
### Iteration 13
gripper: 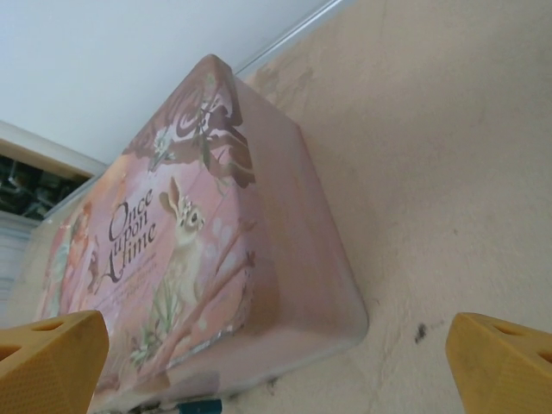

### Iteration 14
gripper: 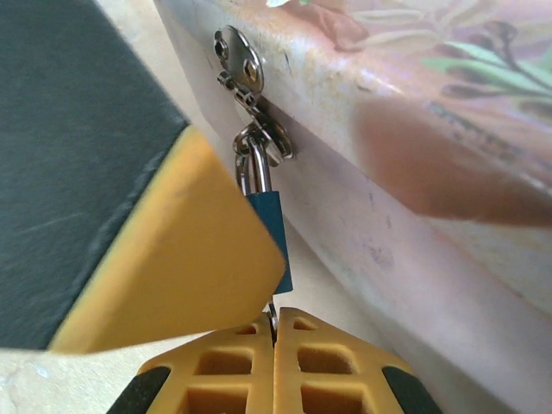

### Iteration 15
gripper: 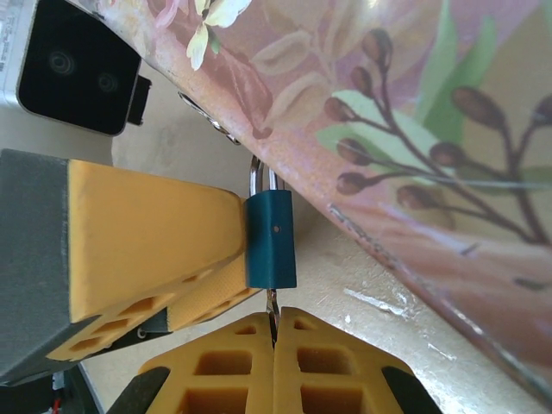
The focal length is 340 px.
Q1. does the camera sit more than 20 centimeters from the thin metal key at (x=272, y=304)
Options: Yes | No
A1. No

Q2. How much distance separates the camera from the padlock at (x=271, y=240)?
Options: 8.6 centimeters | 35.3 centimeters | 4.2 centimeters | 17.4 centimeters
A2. 8.6 centimeters

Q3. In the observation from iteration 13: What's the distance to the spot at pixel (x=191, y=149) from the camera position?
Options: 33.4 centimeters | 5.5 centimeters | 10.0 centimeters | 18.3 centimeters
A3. 18.3 centimeters

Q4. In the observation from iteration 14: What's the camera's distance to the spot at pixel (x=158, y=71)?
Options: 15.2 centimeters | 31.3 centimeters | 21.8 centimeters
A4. 31.3 centimeters

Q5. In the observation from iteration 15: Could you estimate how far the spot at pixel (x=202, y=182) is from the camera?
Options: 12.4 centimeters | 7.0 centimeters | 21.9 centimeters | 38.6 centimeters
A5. 21.9 centimeters

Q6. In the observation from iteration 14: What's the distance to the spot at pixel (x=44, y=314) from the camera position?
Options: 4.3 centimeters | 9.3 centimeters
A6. 4.3 centimeters

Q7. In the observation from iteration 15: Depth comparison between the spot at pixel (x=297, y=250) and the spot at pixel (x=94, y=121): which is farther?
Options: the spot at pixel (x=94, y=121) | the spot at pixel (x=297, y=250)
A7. the spot at pixel (x=297, y=250)

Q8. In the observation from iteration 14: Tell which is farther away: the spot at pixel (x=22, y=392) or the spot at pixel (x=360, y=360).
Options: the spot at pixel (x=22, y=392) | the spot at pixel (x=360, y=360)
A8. the spot at pixel (x=22, y=392)

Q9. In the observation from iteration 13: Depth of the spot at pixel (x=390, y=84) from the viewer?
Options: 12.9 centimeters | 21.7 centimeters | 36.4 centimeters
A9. 21.7 centimeters

